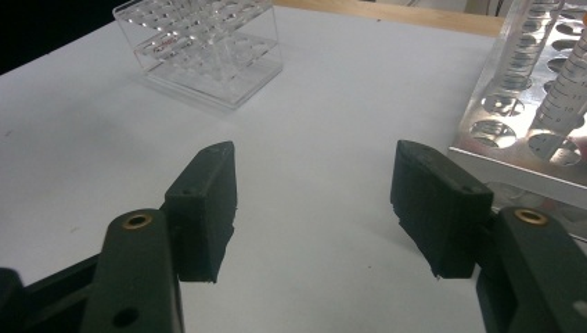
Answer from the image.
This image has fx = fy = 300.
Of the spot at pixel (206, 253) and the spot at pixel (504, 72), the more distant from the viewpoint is the spot at pixel (504, 72).
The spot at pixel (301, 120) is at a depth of 27 cm.
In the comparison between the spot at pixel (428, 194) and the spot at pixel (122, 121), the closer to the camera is the spot at pixel (428, 194).
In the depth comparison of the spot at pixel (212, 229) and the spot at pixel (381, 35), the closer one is the spot at pixel (212, 229).
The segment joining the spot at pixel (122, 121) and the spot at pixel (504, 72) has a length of 32 cm.
